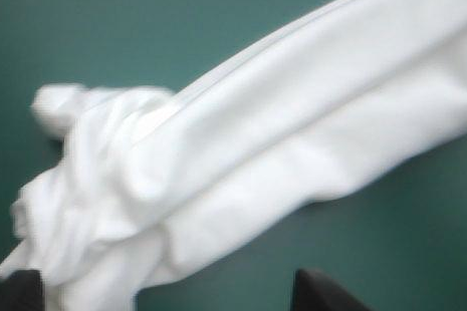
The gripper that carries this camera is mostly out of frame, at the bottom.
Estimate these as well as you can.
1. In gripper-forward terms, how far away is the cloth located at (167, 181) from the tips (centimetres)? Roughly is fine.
Approx. 19 centimetres.
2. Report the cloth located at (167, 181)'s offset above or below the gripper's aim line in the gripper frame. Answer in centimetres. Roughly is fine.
Down 4 centimetres.
